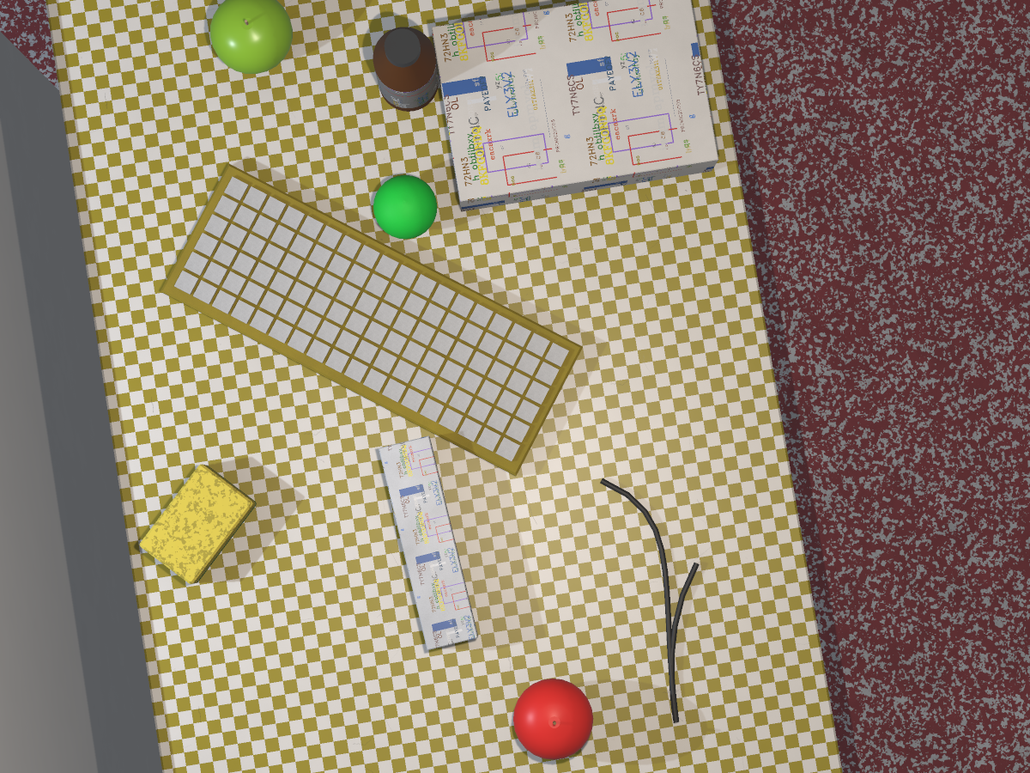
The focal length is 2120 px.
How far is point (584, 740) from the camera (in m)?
1.83
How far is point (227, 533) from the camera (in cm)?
185.5
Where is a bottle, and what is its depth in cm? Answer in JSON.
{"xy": [406, 69], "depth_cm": 179.3}
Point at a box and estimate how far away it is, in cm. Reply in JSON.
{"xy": [573, 100], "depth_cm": 185.5}
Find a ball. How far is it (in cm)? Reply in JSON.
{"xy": [405, 207], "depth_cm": 185.3}
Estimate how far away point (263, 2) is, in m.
1.86
